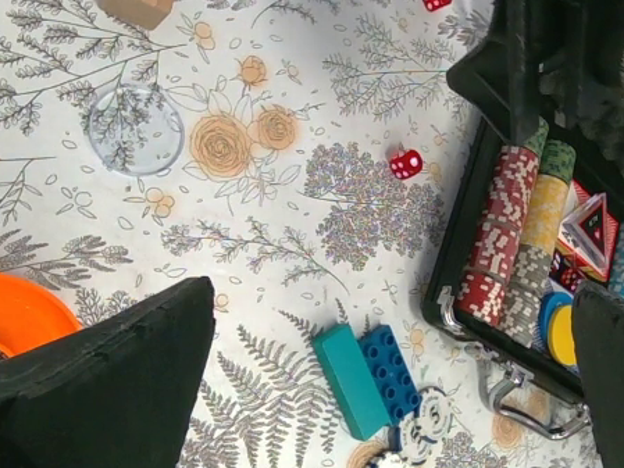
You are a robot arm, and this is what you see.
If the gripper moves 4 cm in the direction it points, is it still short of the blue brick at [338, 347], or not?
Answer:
yes
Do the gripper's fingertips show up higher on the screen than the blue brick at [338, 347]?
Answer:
yes
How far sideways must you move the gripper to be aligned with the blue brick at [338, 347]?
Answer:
left: 3.6 cm
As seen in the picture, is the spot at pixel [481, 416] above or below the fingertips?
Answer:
below
